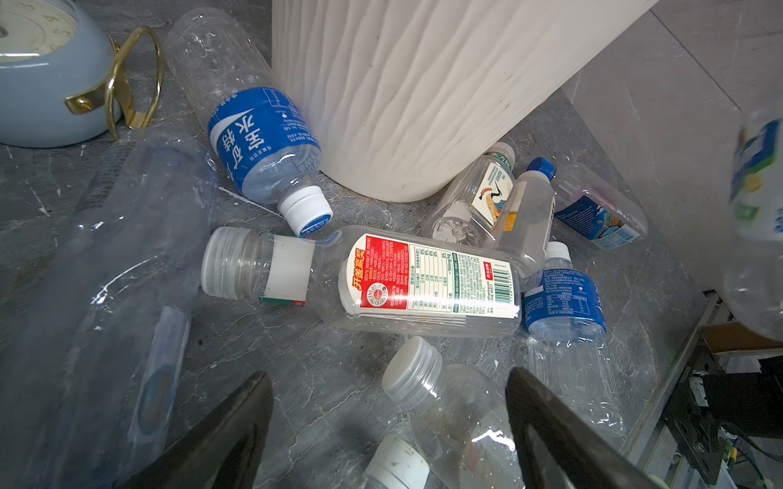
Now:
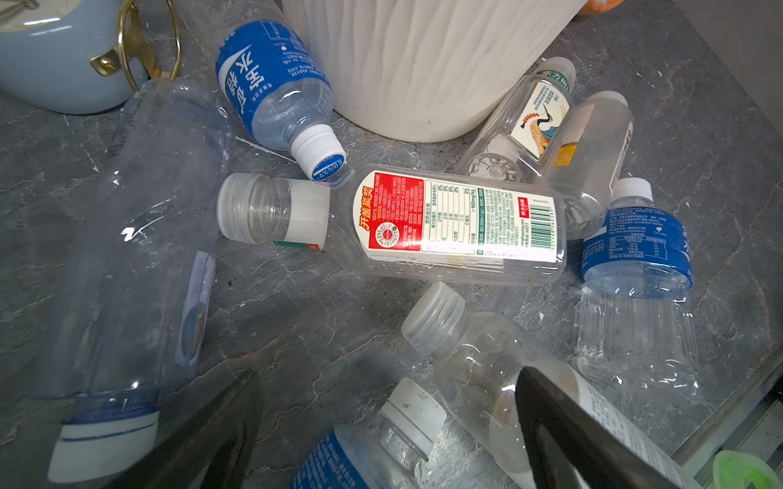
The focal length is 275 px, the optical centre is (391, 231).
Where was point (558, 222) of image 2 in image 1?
[514, 283]
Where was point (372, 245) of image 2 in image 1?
[364, 304]
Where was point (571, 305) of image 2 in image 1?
[519, 352]
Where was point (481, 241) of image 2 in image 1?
[456, 300]
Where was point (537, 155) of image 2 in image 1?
[491, 223]
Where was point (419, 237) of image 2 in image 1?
[405, 297]
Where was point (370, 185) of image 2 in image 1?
[362, 247]
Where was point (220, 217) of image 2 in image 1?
[204, 273]
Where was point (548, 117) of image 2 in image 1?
[499, 192]
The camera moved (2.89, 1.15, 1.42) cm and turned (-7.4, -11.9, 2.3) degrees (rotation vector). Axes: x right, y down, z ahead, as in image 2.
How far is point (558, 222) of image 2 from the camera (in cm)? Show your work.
Match in image 1: (514, 283)
Lens distortion: small
Corrected for the turn = (514, 283) rotated by (7.4, 11.9, -2.3) degrees = (590, 244)
Disparity in x = 590 - 558 = 32 px
Pixels from centre = 590 - 391 = 199 px
Depth = (focal length × move right - pixels from centre × move ahead) / disparity = (275 × 2.89 - 199 × 1.42) / 32 = (794.75 - 282.58) / 32 = 512.17 / 32 = 16.0 cm
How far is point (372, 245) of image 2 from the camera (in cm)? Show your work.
Match in image 1: (364, 304)
Lens distortion: small
Corrected for the turn = (364, 304) rotated by (7.4, 11.9, -2.3) degrees = (424, 267)
Disparity in x = 424 - 372 = 52 px
Pixels from centre = 424 - 391 = 33 px
Depth = (focal length × move right - pixels from centre × move ahead) / disparity = (275 × 2.89 - 33 × 1.42) / 52 = (794.75 - 46.86) / 52 = 747.89 / 52 = 14.4 cm
